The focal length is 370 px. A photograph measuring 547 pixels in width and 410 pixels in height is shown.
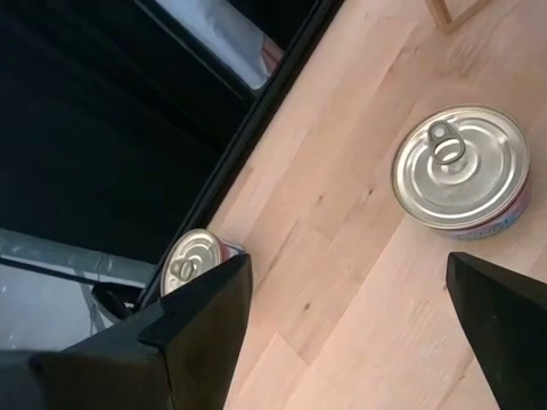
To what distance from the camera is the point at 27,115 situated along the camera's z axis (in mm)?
1040

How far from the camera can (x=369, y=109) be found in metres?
0.343

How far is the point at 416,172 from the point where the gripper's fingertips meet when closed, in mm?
160

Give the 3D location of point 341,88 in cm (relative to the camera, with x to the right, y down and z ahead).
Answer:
(7.0, -12.0, 37.6)

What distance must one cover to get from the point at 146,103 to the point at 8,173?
416 millimetres

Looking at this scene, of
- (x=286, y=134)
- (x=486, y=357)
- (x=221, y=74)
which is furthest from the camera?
(x=221, y=74)

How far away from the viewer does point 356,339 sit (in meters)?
0.277

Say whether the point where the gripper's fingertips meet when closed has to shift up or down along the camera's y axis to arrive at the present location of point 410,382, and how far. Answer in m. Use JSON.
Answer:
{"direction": "down", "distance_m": 0.100}

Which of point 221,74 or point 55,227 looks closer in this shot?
point 55,227

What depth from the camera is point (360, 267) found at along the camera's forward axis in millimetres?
295

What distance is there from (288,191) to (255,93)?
107.9 centimetres

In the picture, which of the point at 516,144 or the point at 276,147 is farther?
the point at 276,147

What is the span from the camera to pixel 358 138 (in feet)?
1.114

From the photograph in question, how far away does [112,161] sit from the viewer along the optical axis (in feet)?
3.959

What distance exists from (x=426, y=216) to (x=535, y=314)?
0.570 feet

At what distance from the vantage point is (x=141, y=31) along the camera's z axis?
112.7 centimetres

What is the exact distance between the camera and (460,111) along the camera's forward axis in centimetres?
23.7

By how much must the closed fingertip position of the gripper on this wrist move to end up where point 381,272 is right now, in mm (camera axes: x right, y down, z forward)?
(62, 33, 173)

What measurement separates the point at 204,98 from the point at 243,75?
0.518 ft

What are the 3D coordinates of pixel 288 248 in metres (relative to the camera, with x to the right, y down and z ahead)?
(0.015, 0.041, 0.350)

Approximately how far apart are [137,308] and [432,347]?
0.344m

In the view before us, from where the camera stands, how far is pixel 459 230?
22.2 centimetres

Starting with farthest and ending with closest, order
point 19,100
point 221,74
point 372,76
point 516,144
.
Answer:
point 221,74 → point 19,100 → point 372,76 → point 516,144

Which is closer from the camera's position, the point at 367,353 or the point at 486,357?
the point at 486,357

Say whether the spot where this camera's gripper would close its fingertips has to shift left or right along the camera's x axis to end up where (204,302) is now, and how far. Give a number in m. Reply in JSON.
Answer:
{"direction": "left", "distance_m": 0.036}

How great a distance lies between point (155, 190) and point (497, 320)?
1.332 meters

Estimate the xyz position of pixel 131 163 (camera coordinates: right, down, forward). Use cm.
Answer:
(-45.3, -13.4, 124.5)
